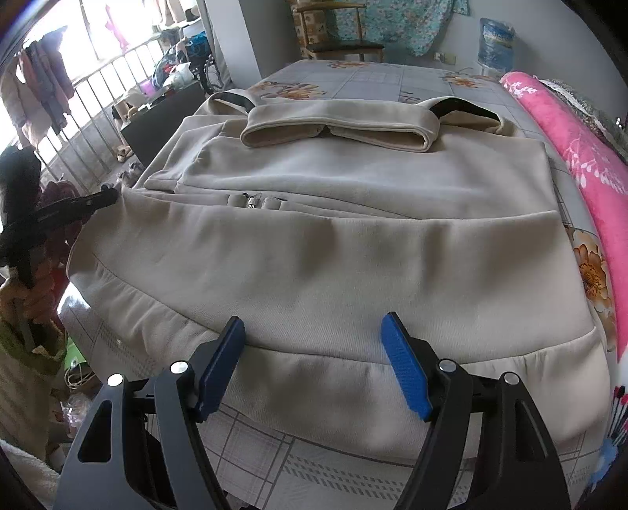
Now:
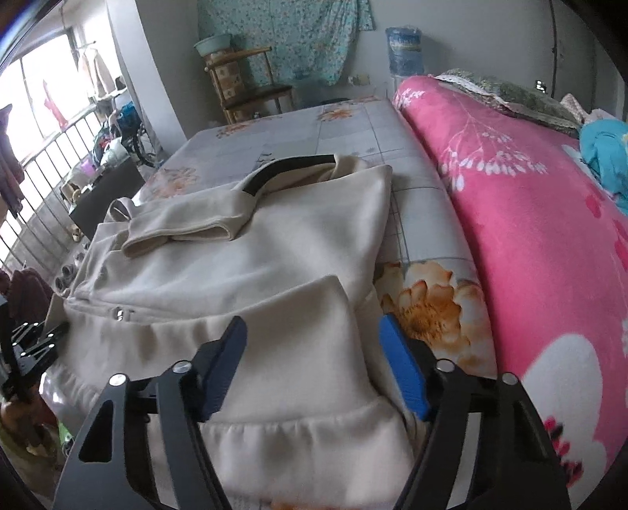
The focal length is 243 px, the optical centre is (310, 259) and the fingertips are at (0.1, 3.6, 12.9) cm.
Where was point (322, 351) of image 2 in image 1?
[562, 278]
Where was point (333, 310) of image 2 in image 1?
[563, 244]
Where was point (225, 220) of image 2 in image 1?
[421, 128]
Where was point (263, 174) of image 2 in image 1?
[445, 104]
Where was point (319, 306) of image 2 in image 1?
[553, 237]
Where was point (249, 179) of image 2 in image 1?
[434, 101]
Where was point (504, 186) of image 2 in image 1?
[616, 198]
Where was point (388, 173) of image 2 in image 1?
[544, 149]
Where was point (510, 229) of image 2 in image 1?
[622, 231]
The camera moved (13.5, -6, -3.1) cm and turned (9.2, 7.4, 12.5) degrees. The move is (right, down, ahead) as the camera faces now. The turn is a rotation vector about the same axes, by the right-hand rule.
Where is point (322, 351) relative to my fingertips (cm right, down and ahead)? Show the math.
Match in image 1: (562, 278)
Lens distortion: too large to triangulate
Depth by eye ≈ 14.2 cm
Right of the camera ≈ 0.8 cm
Down from the camera ≈ 5.7 cm
Offset = (right, down, depth) - fingertips = (0.8, 5.7, 14.2) - (0.1, 3.6, 12.9) = (0.7, 2.1, 1.3) cm
Would the fingertips close on that exact spot? no
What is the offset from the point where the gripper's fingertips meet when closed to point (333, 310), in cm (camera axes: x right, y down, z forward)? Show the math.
Match in image 1: (563, 244)
Lens distortion: too large to triangulate
Depth by eye ≈ 15.0 cm
Right of the camera = (x - centre x) * depth / focal length = (333 - 310) * 15.0 / 243 = 1.4 cm
Down from the camera = (y - centre y) * depth / focal length = (310 - 259) * 15.0 / 243 = 3.1 cm
Offset = (right, down, depth) - fingertips = (1.4, 3.1, 15.0) - (0.1, 3.6, 12.9) = (1.3, -0.5, 2.1) cm
Would the fingertips close on that exact spot? no
